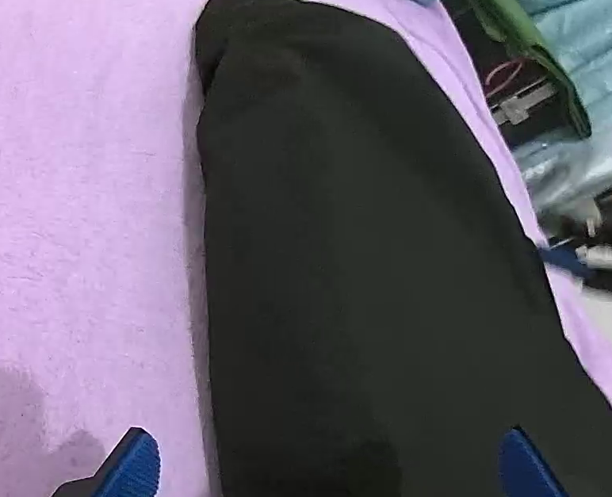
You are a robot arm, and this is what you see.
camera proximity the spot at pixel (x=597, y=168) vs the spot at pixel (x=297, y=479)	The spot at pixel (x=297, y=479)
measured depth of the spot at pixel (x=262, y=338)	19.2 cm
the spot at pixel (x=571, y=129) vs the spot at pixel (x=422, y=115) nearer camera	The spot at pixel (x=422, y=115)
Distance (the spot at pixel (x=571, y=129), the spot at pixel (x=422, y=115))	91.9 cm
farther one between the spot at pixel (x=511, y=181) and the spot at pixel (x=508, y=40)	The spot at pixel (x=508, y=40)
